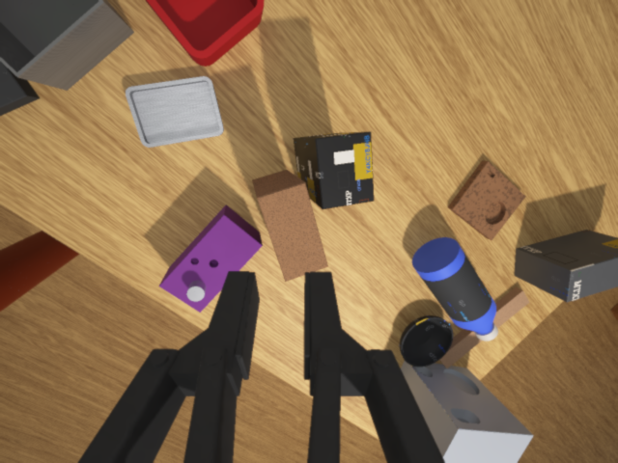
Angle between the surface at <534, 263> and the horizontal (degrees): 90
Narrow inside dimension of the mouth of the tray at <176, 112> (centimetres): 5
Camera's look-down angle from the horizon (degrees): 69
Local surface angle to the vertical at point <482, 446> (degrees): 90
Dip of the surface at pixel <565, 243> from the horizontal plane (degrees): 90
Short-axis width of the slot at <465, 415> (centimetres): 2
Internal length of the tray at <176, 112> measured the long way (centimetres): 7
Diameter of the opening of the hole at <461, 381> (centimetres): 5
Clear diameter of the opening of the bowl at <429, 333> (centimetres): 8
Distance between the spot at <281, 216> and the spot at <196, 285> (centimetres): 12
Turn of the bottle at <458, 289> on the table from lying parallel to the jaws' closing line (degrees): 51
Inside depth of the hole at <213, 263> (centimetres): 1
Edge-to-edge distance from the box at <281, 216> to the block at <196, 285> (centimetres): 1
